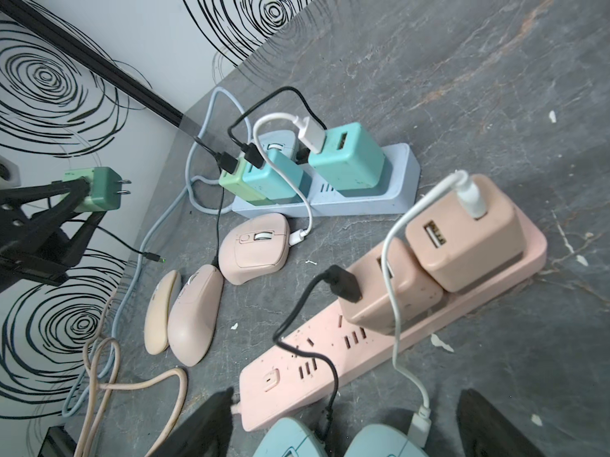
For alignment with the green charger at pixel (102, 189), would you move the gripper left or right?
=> left
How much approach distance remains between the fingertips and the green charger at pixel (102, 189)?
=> 23.2 cm
